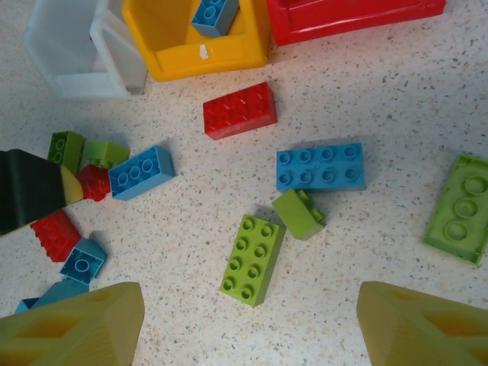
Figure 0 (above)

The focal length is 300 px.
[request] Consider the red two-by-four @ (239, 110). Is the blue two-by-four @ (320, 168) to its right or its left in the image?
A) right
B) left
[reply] A)
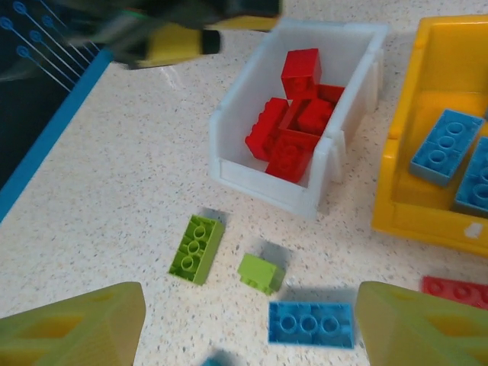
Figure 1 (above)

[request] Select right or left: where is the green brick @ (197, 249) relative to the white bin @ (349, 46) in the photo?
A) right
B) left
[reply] B)
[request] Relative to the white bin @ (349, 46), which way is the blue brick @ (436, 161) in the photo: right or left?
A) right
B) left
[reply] A)
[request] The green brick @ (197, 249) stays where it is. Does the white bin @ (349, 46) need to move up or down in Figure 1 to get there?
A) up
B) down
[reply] B)
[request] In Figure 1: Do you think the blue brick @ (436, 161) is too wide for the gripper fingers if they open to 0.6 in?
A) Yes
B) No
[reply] A)
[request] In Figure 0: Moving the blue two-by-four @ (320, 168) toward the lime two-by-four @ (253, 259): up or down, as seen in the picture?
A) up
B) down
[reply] B)
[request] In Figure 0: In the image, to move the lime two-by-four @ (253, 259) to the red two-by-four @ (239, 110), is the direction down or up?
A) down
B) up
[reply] B)
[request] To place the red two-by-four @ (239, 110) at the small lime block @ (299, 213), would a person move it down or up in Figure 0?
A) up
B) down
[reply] B)
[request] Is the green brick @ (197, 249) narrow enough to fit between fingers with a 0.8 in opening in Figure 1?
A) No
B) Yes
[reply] A)
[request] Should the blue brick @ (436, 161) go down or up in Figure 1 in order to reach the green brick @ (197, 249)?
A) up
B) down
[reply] B)
